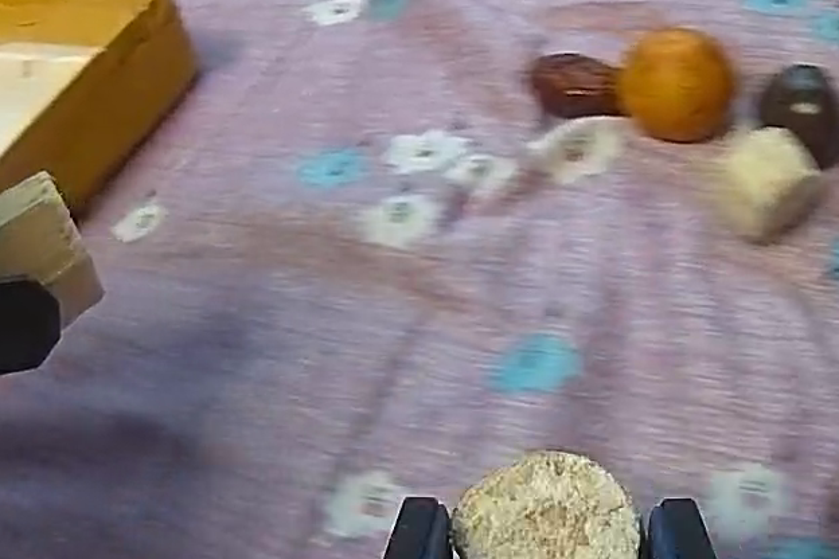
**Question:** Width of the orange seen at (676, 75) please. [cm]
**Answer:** approx. 3.1 centimetres

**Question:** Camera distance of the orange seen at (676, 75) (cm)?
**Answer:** approx. 20.5 centimetres

